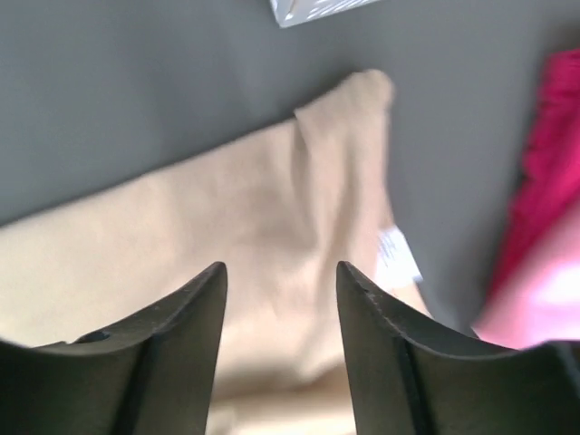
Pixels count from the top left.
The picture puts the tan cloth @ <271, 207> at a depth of 180 mm.
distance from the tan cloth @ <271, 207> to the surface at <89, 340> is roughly 119 mm
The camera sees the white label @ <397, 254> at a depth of 194 mm.
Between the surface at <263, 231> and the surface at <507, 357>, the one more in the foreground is the surface at <507, 357>.
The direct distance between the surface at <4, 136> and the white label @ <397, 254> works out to 197 mm.
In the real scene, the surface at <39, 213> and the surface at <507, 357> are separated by 192 mm, point to point.
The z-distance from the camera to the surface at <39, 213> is 166 mm.
